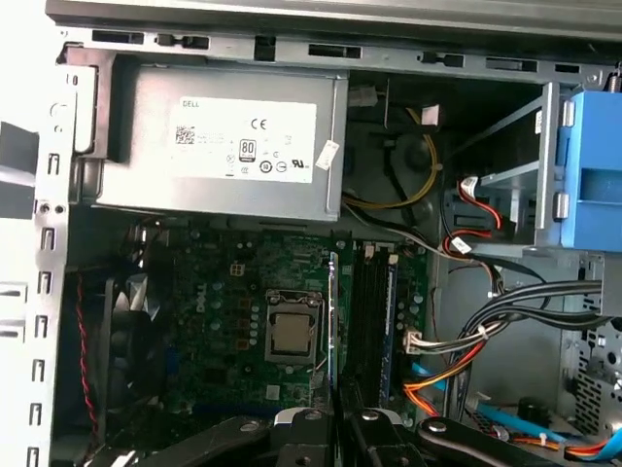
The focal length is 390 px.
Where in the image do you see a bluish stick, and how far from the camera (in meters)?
[393,312], 0.332 meters

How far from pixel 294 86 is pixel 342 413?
16.3cm

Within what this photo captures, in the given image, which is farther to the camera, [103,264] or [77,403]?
[103,264]

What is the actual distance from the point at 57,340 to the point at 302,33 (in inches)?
7.80

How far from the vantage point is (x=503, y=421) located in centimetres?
31.1

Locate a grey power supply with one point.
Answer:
[214,135]

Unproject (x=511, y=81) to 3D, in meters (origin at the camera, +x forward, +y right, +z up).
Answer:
(0.199, 0.106, 0.082)

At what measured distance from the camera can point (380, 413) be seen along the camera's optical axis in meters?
0.107

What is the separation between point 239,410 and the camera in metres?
0.347

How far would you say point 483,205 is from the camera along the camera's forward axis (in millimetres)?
279

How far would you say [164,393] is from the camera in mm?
347

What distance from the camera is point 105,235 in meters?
0.235

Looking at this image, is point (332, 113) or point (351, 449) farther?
point (332, 113)

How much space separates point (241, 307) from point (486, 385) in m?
0.246

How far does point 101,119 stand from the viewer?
19.6cm

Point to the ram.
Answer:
[334,320]

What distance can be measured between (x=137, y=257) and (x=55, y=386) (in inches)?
4.52

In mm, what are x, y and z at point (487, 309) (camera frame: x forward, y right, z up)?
(296, 137, -55)

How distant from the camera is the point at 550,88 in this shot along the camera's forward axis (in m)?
0.199
